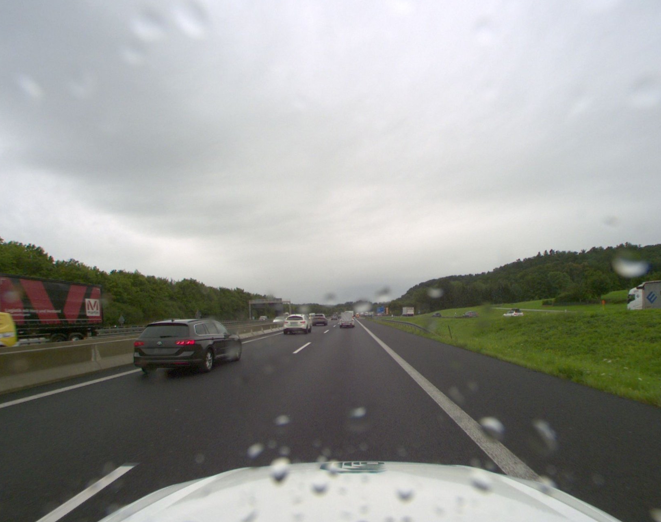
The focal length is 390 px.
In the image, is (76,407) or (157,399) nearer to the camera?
(76,407)

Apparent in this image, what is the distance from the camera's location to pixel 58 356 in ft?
32.2

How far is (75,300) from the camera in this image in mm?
22894

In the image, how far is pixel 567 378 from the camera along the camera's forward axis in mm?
8707

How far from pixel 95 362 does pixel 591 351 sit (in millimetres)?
16139

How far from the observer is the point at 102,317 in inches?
992

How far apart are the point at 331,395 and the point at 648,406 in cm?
521

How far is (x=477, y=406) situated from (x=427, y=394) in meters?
1.15

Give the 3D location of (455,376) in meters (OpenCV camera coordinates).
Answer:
(3.02, 2.75, 9.12)

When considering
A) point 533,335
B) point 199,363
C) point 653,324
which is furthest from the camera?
point 533,335

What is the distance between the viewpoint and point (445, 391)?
24.0 feet

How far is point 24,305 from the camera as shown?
19.4 m

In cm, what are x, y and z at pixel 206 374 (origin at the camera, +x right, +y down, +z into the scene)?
(-323, 295, 1013)

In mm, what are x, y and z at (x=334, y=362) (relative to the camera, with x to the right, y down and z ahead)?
(149, 3234, 12358)

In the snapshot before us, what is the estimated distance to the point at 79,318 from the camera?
74.3 ft

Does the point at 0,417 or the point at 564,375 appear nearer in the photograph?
the point at 0,417

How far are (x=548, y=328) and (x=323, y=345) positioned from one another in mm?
11545

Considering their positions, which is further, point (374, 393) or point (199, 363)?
point (199, 363)

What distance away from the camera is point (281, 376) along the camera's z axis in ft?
32.0

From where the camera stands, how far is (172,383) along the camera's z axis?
9107 millimetres

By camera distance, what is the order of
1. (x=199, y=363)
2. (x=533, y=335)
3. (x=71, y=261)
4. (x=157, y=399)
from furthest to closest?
(x=71, y=261)
(x=533, y=335)
(x=199, y=363)
(x=157, y=399)

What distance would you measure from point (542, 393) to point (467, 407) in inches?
81.6

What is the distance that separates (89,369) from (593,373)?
496 inches
